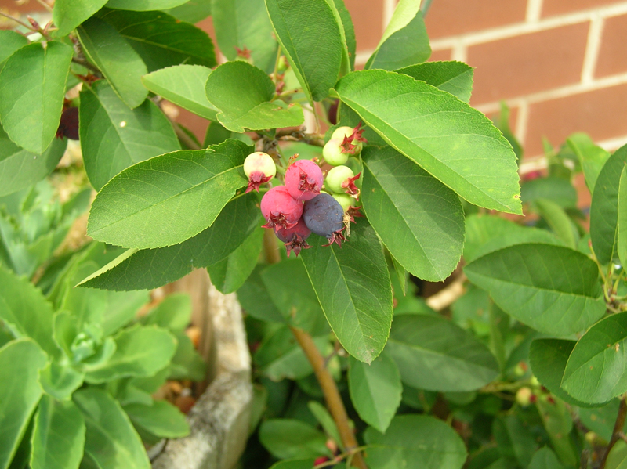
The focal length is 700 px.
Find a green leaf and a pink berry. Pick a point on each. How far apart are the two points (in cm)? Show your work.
Green leaf: at (437, 135), depth ≈ 17.2 cm
Pink berry: at (280, 208), depth ≈ 17.8 cm
Offset in the image plane ≈ 4.3 cm
Depth offset = 17.8 - 17.2 = 0.6 cm
Total distance = sqrt(offset in the image plane^2 + depth offset^2) = sqrt(4.3^2 + 0.6^2) = 4.3 cm
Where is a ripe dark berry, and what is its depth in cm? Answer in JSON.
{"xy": [325, 218], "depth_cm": 18.0}
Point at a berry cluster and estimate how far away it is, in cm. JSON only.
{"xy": [306, 194], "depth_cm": 17.8}
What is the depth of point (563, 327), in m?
0.223
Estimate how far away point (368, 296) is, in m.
0.193
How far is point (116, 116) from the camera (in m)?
0.211
